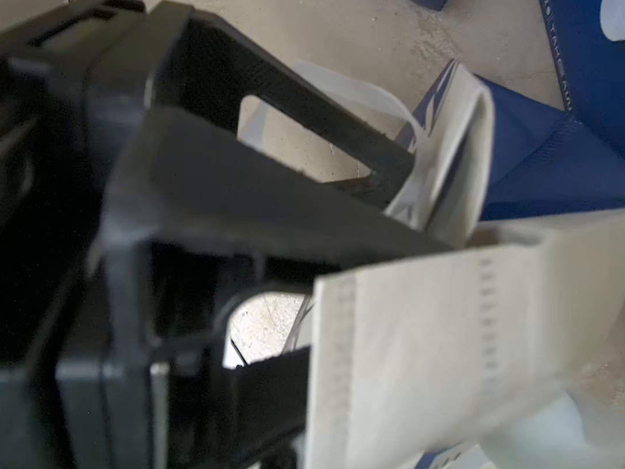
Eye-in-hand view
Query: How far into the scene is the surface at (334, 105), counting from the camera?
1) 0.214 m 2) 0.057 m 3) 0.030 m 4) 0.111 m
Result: 4) 0.111 m
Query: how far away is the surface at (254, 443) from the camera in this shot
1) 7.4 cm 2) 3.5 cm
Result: 1) 7.4 cm
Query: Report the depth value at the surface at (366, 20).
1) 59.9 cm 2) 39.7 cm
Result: 2) 39.7 cm
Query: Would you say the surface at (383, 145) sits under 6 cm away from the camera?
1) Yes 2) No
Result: 2) No
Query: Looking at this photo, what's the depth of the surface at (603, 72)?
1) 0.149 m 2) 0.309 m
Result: 2) 0.309 m
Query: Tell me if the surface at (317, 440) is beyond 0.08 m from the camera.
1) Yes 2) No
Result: 2) No
